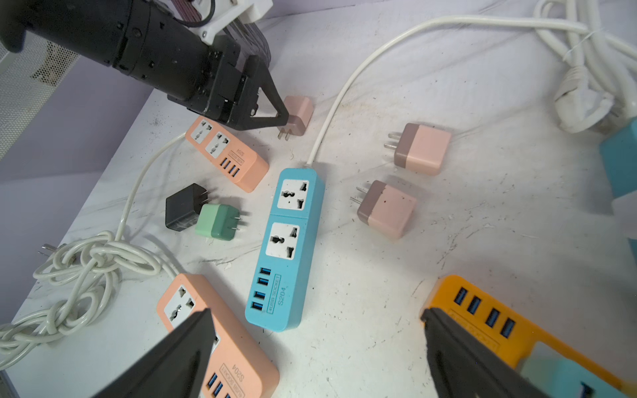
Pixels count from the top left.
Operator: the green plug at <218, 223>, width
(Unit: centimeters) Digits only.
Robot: 5.2
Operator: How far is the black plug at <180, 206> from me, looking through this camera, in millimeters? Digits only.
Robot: 314
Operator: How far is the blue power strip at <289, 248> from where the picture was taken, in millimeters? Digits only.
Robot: 234
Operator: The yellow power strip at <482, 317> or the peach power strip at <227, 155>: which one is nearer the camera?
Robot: yellow power strip
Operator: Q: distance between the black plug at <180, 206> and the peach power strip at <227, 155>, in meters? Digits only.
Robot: 0.094
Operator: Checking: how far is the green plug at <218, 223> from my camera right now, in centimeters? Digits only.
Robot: 28.1
